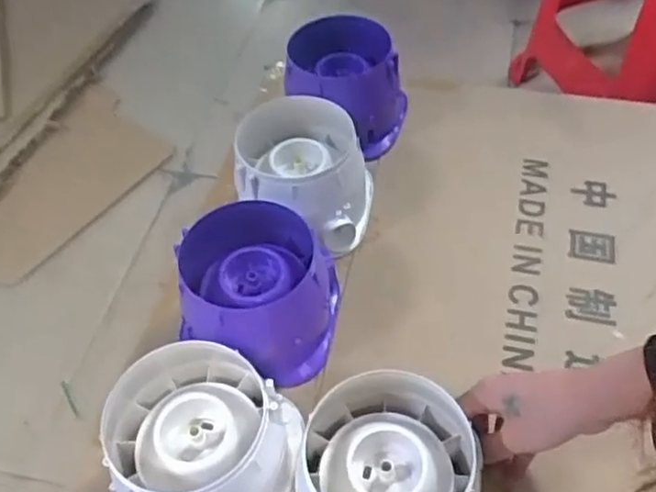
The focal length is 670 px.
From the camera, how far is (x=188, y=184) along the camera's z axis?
1.114m

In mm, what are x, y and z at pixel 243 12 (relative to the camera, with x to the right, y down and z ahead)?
(-188, -520, 1488)

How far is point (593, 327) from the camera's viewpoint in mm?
597

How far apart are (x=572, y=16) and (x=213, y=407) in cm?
104.6

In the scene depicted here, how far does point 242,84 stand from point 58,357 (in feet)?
2.808

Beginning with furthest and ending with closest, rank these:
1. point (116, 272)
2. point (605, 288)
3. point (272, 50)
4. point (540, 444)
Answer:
1. point (272, 50)
2. point (116, 272)
3. point (605, 288)
4. point (540, 444)

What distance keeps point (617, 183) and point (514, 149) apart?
0.132 meters

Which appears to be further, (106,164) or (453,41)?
(453,41)

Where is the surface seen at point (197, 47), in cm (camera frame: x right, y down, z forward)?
(-29.5, -45.0, 151.5)

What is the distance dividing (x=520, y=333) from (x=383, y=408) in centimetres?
15.7

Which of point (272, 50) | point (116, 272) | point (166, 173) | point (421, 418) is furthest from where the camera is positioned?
point (272, 50)

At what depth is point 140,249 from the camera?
3.329 ft

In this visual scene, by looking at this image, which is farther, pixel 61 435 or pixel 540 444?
pixel 61 435

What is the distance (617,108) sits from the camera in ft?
2.563

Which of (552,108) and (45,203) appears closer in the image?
(552,108)

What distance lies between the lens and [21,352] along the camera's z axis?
91.6 centimetres

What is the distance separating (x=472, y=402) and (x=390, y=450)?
7.0 centimetres

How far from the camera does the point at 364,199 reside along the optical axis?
674 mm

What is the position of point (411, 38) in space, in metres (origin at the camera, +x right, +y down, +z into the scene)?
(0.187, -0.464, 1.487)

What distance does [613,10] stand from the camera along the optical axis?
1245 millimetres

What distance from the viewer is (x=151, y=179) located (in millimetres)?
1104

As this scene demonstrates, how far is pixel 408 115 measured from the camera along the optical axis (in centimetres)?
81.7

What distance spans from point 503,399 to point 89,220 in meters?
0.804
